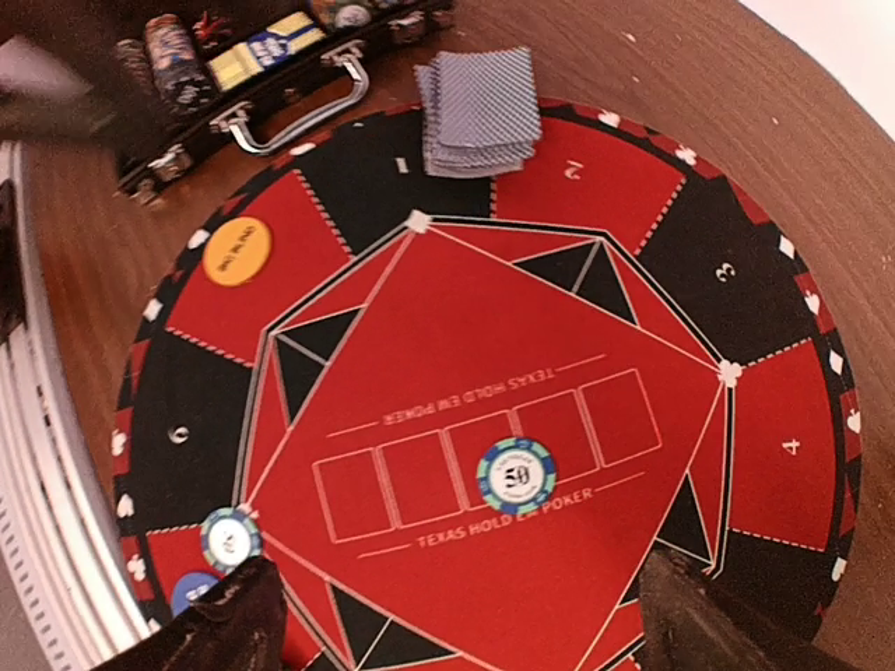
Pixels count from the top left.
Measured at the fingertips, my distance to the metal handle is 13.0 inches.
